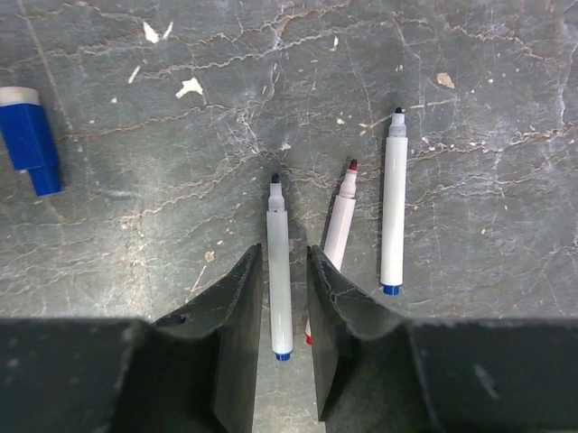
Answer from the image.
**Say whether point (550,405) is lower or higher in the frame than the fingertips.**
lower

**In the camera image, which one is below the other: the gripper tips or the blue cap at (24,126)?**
the gripper tips

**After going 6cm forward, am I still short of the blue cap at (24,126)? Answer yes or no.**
no

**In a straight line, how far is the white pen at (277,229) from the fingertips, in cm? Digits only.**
1.3

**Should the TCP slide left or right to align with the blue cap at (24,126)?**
left

